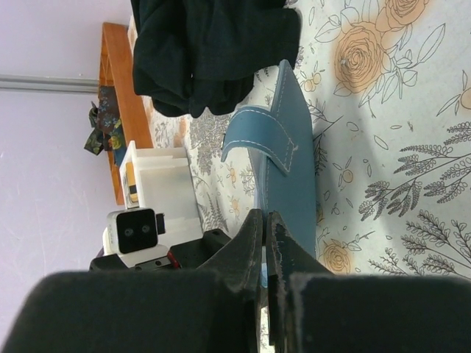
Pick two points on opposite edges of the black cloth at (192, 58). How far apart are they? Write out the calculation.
True span ≈ 13.7 cm
Endpoints: (133, 58), (295, 58)
Apparent span = 295 − 133 = 162 px
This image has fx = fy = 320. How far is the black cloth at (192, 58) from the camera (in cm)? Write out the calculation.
Depth = focal length × true span ÷ apparent span = 320 × 13.7 ÷ 162 = 27.1 cm
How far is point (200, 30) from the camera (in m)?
0.263
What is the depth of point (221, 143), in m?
0.377
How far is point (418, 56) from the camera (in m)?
0.169
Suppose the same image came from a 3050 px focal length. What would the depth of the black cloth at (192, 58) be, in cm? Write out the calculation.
Depth = focal length × true span ÷ apparent span = 3050 × 13.7 ÷ 162 = 257.9 cm
